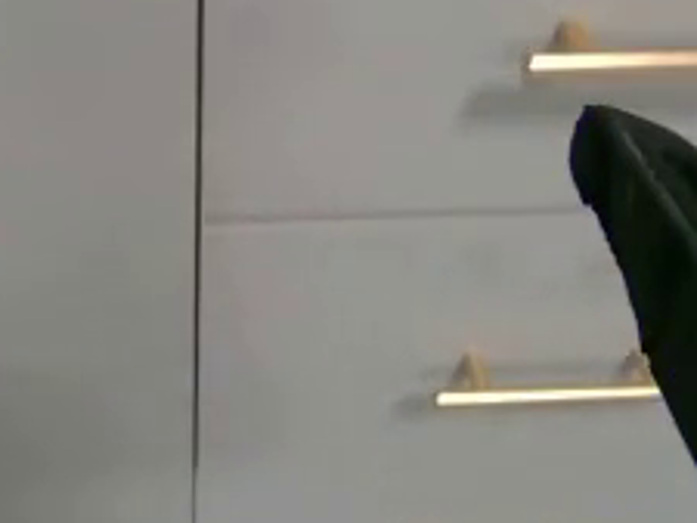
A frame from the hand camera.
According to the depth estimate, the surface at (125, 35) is 0.336m from the camera.
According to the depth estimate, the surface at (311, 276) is 0.447m from the camera.
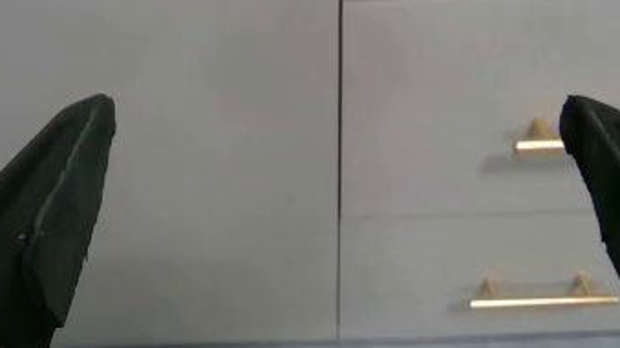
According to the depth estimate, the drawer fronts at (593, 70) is 0.354m from the camera.
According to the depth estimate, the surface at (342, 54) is 0.342m from the camera.
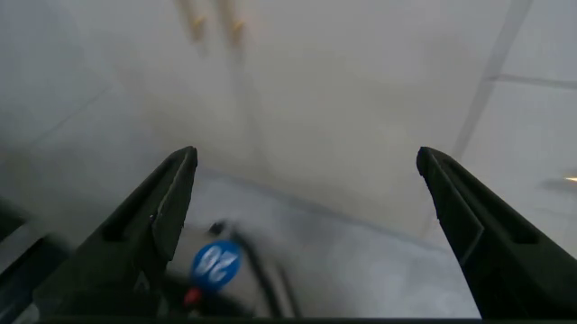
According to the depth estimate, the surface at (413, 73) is 0.329m from the camera.
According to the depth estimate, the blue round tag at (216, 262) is 0.572m from the camera.
